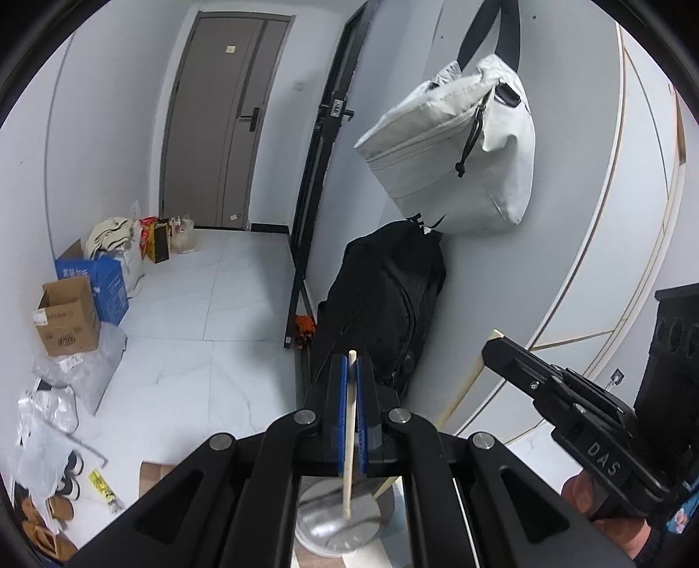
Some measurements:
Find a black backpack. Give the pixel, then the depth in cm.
385,297, 42.3 cm
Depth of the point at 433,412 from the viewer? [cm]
Around 48.5 cm.
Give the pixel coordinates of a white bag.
459,153
